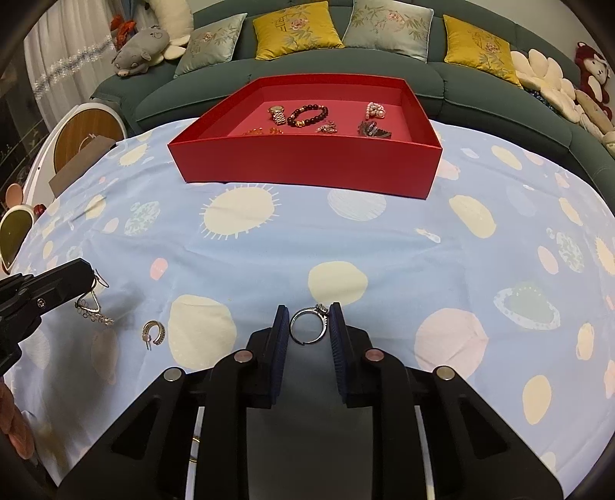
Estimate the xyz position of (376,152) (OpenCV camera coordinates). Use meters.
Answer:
(0.049, -0.069, 0.153)

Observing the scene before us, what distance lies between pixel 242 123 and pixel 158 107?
920 mm

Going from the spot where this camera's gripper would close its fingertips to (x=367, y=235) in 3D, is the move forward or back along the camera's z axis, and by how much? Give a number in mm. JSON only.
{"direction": "forward", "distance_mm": 29}

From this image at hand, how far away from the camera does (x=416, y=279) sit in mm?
134

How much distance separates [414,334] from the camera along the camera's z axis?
4.52 inches

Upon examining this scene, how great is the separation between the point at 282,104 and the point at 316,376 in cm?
38.0

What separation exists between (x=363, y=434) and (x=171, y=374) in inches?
3.53

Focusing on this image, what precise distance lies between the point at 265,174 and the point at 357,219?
0.288ft

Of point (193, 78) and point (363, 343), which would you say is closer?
point (363, 343)

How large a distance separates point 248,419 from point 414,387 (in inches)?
3.33

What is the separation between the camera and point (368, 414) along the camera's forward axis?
92mm

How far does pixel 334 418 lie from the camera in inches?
3.67

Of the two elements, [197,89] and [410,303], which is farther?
[197,89]

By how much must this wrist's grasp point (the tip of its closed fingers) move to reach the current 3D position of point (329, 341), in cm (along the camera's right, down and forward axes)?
(1.0, 1.2, -1.0)

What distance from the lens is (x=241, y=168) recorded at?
0.194 metres

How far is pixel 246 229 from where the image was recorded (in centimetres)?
17.2

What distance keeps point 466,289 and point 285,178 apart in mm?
162

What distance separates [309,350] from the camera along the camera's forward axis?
0.117 meters

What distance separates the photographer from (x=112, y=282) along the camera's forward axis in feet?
0.509

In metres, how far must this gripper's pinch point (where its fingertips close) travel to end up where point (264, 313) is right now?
0.026

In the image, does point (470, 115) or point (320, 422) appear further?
point (470, 115)

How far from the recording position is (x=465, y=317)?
115mm

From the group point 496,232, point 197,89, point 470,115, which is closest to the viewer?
point 496,232

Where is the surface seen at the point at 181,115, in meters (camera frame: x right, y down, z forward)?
(-0.558, -0.592, 0.819)

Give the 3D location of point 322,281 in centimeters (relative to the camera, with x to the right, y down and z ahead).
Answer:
(0.9, 1.9, 14.1)

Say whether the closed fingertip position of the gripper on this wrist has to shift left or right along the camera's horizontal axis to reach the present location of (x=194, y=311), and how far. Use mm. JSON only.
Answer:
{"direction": "left", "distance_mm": 74}

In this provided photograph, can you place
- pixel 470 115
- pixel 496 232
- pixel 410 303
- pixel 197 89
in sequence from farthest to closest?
pixel 197 89 → pixel 470 115 → pixel 496 232 → pixel 410 303
